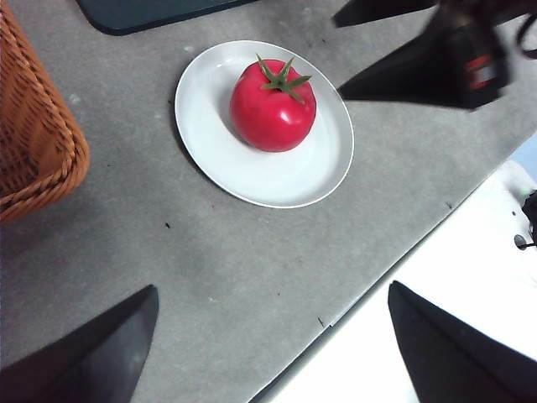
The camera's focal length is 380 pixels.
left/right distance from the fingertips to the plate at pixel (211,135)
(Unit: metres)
left: 0.062 meters
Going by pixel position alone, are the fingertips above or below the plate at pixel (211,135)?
below
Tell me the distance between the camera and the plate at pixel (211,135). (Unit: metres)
0.366 meters
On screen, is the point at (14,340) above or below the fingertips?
below
